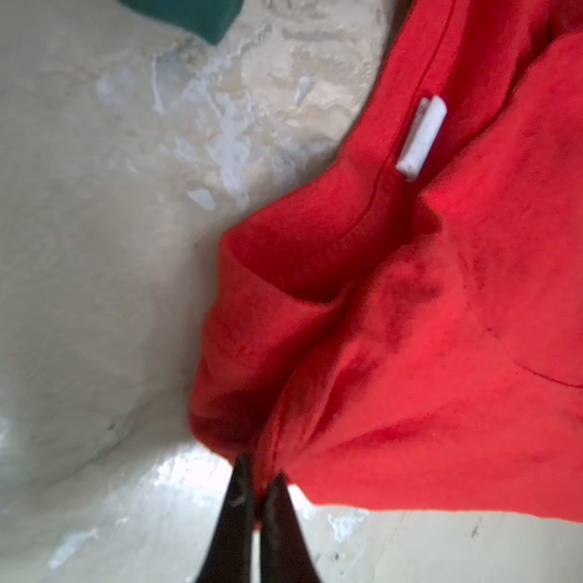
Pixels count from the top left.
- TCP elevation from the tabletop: 1.8 centimeters
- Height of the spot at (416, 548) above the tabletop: 0.0 centimeters
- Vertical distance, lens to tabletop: 9.5 centimeters
